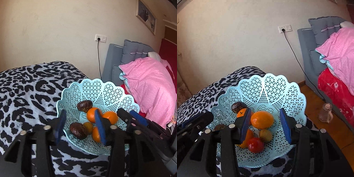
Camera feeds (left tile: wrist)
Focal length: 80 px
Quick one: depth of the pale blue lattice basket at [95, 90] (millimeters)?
269 millimeters.
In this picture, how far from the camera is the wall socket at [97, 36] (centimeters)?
That's 93.5 centimeters.
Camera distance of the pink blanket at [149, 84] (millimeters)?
I'd say 745 millimeters.
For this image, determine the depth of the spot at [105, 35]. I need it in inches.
I'd estimate 38.6 inches.
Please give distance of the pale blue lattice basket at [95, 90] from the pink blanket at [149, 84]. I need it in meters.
0.811 meters
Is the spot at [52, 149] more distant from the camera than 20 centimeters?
Nope
